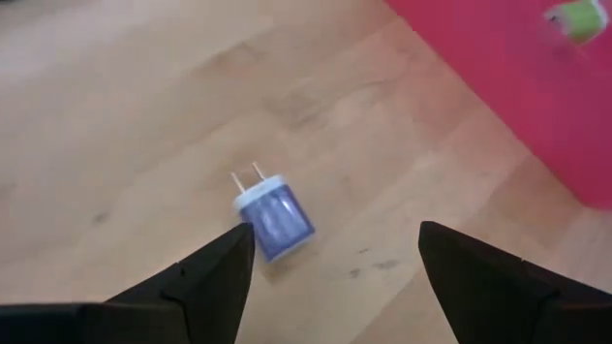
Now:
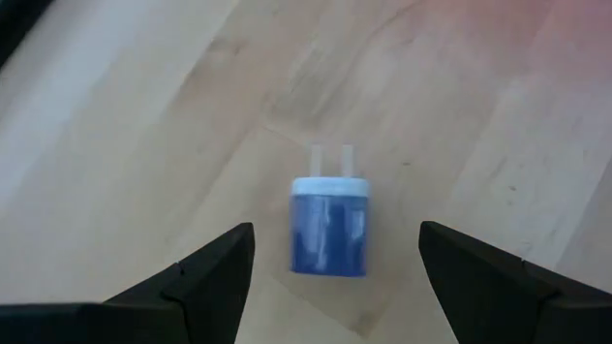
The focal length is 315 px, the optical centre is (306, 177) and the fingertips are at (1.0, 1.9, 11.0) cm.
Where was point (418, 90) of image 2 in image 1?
[371, 135]
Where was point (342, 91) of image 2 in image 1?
[321, 114]
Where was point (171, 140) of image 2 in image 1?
[182, 97]
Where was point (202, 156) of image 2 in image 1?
[204, 118]
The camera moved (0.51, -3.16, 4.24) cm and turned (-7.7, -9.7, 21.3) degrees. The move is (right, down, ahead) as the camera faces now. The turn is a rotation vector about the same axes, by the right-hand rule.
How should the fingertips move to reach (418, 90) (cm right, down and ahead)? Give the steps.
Same point in image 1: (371, 135)
Lens distortion: small
Without the rotation = (371, 135) rotated by (7.7, 9.7, -21.3) degrees = (401, 56)
Parallax in y = 56 - 90 = -34 px
Pixels from centre = 56 - 177 = -121 px
Depth = (focal length * move down - pixels from centre * move ahead) / parallax = (315 * (-3.16) - (-121) * 4.24) / (-34) = (-995.4 - (-513.04)) / (-34) = -482.36 / (-34) = 14.2 cm
Right of the camera = (x - centre x) * depth / focal length = (418 - 306) * 14.2 / 315 = 5.0 cm
Down from the camera = (y - centre y) * depth / focal length = (90 - 177) * 14.2 / 315 = -3.9 cm
From the fingertips = (right, down, depth) - fingertips = (5.0, -3.9, 14.2) - (1.0, 1.9, 11.0) = (4.0, -5.8, 3.2) cm
Would closing now pinch that exact spot? no
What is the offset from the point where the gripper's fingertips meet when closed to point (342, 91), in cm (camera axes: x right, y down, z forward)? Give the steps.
Same point in image 1: (321, 114)
Lens distortion: small
Without the rotation = (321, 114) rotated by (7.7, 9.7, -21.3) degrees = (342, 57)
Parallax in y = 57 - 91 = -34 px
Pixels from centre = 57 - 177 = -120 px
Depth = (focal length * move down - pixels from centre * move ahead) / parallax = (315 * (-3.16) - (-120) * 4.24) / (-34) = (-995.4 - (-508.8)) / (-34) = -486.6 / (-34) = 14.3 cm
Right of the camera = (x - centre x) * depth / focal length = (342 - 306) * 14.3 / 315 = 1.6 cm
Down from the camera = (y - centre y) * depth / focal length = (91 - 177) * 14.3 / 315 = -3.9 cm
From the fingertips = (right, down, depth) - fingertips = (1.6, -3.9, 14.3) - (1.0, 1.9, 11.0) = (0.6, -5.8, 3.3) cm
Would closing now pinch that exact spot? no
